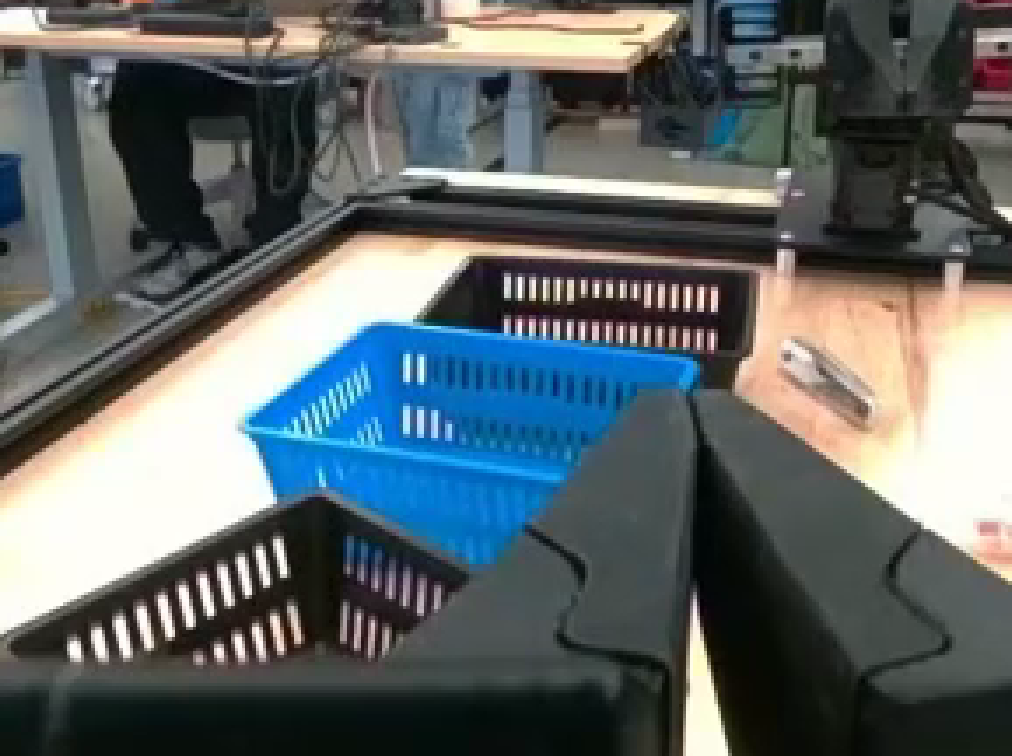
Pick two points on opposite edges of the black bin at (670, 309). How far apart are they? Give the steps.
Real span ≈ 16.1 cm
Edge pixels: (434, 299), (751, 331)
Span in the image = √((751 - 434)² + (331 - 299)²) = 319 px
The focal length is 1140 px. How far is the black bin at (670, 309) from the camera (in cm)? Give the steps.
Depth = focal length · real span / span in the image = 1140 · 16.1 / 319 = 57.5 cm
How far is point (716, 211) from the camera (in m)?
0.825
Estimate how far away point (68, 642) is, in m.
0.314
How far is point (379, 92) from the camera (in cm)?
295.1
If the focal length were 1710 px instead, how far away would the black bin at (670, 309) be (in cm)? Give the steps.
Depth = focal length · real span / span in the image = 1710 · 16.1 / 319 = 86.3 cm
